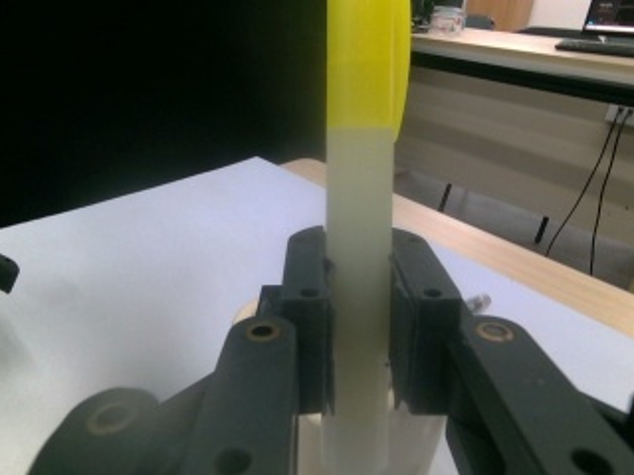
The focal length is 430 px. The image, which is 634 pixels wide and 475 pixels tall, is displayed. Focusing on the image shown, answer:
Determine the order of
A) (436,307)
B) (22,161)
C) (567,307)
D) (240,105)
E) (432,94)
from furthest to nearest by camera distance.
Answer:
(432,94) > (240,105) > (22,161) > (567,307) > (436,307)

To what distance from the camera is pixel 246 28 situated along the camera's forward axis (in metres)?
0.837

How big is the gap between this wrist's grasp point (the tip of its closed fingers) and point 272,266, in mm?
299

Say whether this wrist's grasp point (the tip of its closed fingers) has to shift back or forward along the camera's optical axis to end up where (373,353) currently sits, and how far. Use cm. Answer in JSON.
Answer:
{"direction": "back", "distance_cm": 2.3}

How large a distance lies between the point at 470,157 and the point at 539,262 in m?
1.125

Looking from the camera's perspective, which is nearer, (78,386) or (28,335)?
(78,386)

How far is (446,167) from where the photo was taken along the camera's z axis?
1585 millimetres

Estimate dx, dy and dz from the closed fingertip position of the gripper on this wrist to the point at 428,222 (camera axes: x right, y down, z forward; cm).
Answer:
(12.9, -2.5, 41.9)

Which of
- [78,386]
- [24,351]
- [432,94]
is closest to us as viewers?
[78,386]

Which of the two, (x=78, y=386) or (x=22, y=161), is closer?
(x=78, y=386)

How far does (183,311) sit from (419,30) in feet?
4.935

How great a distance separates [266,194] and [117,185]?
0.385 metres

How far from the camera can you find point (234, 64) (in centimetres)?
84.8

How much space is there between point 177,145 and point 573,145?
3.682 feet

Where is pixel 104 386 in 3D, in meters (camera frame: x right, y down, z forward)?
(-0.141, 0.099, 0.284)

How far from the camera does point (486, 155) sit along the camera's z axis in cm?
146.3

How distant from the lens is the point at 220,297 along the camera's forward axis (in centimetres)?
36.5

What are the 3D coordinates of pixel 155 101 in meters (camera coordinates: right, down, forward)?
(-0.288, -0.242, 0.764)

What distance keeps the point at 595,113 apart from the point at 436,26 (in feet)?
2.084

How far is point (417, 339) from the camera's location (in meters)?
0.073

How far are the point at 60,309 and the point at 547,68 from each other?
3.469 feet

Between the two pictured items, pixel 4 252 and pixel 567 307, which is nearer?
pixel 567 307

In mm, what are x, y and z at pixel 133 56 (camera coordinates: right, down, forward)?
(-303, -300, 709)

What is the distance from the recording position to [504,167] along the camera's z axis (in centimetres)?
143.5

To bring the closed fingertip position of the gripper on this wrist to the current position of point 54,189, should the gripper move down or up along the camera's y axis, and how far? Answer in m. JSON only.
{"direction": "up", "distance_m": 0.086}

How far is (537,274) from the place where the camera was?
447 mm

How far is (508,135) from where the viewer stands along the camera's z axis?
4.560 ft
